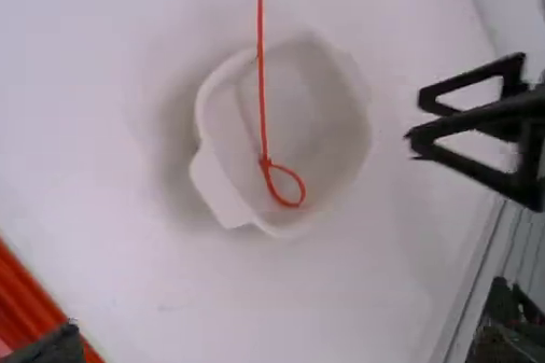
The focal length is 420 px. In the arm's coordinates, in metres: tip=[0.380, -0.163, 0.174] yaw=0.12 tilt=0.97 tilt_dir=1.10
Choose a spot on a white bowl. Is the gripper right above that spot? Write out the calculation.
White bowl: at (316, 91)
Where the gripper would land: (61, 330)
Error right in the image: about 0.206 m
Error up in the image: about 0.227 m
Image right, in the arm's axes = (cos(yaw), sin(yaw)) = (cos(0.12), sin(0.12)) = (0.993, 0.120)
Image up, in the arm's axes = (-sin(yaw), cos(yaw)) = (-0.120, 0.993)
Move = error right * image right + error up * image up = 0.206 * (0.993, 0.120) + 0.227 * (-0.120, 0.993) = (0.177, 0.250) m
Goal = tip + move = (0.380, -0.163) + (0.177, 0.250) = (0.557, 0.087) m
Length of the move = sqrt(0.177^2 + 0.250^2) = 0.306 m
Lined up (within 0.02 m)? 0.306 >= 0.02, so no
